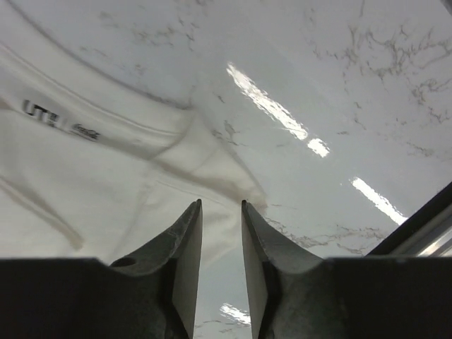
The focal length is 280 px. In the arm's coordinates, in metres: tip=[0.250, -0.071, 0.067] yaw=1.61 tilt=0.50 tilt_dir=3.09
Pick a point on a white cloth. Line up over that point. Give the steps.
White cloth: pixel (104, 164)
Spot straight below the gripper: (217, 169)
Error right in the picture ≈ -0.081 m
Error up in the picture ≈ 0.007 m
Picture right, in the arm's axes = (cos(yaw), sin(yaw)) = (cos(1.61), sin(1.61)) = (-0.039, 0.999)
Picture up, in the arm's axes = (-sin(yaw), cos(yaw)) = (-0.999, -0.039)
Move = error right * picture right + error up * picture up = -0.081 * (-0.039, 0.999) + 0.007 * (-0.999, -0.039) = (-0.004, -0.081) m
New position = tip + move = (0.250, -0.071) + (-0.004, -0.081) = (0.246, -0.152) m
Distance to move = sqrt((-0.004)^2 + (-0.081)^2) = 0.081 m
Lined up to begin with (within 0.02 m)? 0.081 >= 0.02, so no
